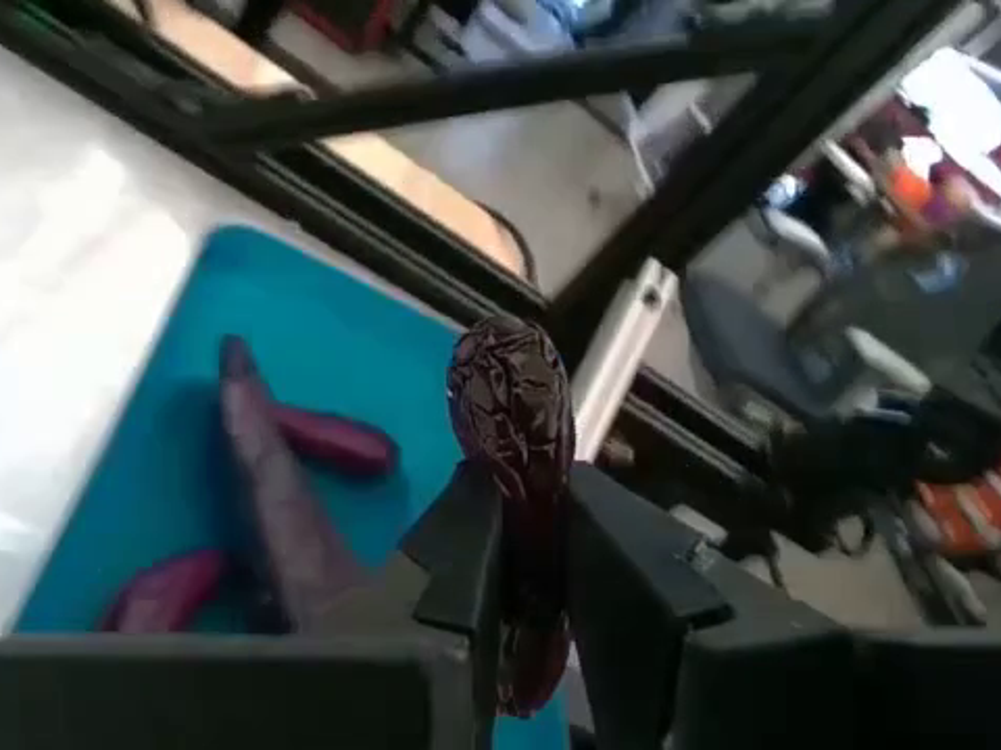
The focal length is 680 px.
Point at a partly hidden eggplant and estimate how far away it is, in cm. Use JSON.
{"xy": [511, 409], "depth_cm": 9.8}
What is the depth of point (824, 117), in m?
0.310
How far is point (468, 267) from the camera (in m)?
0.406
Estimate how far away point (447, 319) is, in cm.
39.4
